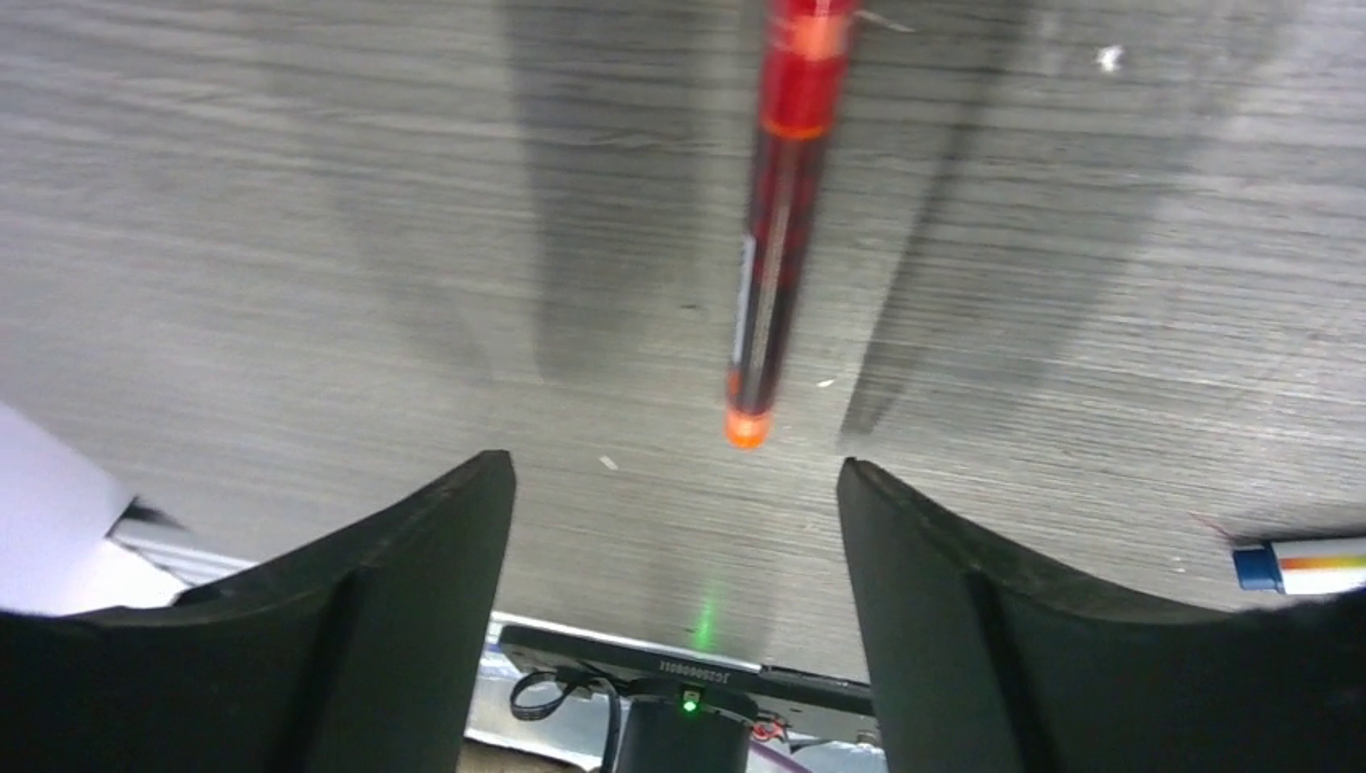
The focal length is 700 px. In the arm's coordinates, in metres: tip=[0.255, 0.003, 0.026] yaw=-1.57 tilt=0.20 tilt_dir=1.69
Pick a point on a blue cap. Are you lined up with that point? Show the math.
Blue cap: pixel (1254, 559)
Going straight down, the gripper lands at: (684, 417)
Offset right in the picture ≈ 0.128 m
Offset up in the picture ≈ -0.013 m
Picture right, in the arm's axes = (cos(yaw), sin(yaw)) = (cos(-1.57), sin(-1.57)) = (0.001, -1.000)
Picture up, in the arm's axes = (-sin(yaw), cos(yaw)) = (1.000, 0.001)
Move = offset right * picture right + offset up * picture up = 0.128 * (0.001, -1.000) + (-0.013) * (1.000, 0.001) = (-0.013, -0.128) m
Target = tip + move = (0.255, 0.003) + (-0.013, -0.128) = (0.242, -0.125) m
Distance to move = sqrt((-0.013)^2 + (-0.128)^2) = 0.129 m
Lined up (within 0.02 m)? 0.129 >= 0.02, so no
